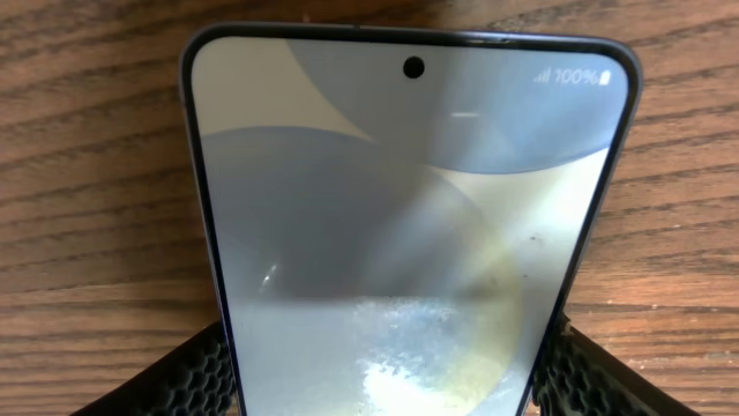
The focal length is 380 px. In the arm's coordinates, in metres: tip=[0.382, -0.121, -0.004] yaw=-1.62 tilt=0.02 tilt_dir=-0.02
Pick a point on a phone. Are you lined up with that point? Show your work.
Phone: pixel (407, 149)
Where the gripper would land: (366, 341)
Error right in the picture ≈ 0.006 m
Error up in the picture ≈ 0.052 m
Picture right, in the arm's axes = (cos(yaw), sin(yaw)) = (cos(-1.62), sin(-1.62)) = (-0.049, -0.999)
Picture up, in the arm's axes = (-sin(yaw), cos(yaw)) = (0.999, -0.049)
Move = error right · picture right + error up · picture up = 0.006 · (-0.049, -0.999) + 0.052 · (0.999, -0.049) = (0.052, -0.009) m
New position = tip + move = (0.382, -0.121) + (0.052, -0.009) = (0.434, -0.130) m
Distance to move = √(0.052² + (-0.009)²) = 0.053 m
Lined up (within 0.02 m)? 0.053 ≥ 0.02, so no
